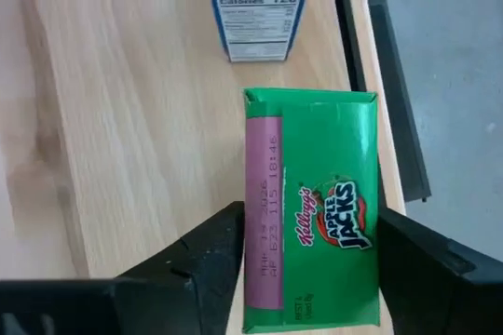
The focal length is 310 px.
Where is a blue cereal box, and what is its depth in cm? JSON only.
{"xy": [258, 22], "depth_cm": 15.2}
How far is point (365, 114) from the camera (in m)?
0.09
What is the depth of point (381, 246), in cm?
9.1
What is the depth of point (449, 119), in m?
1.20
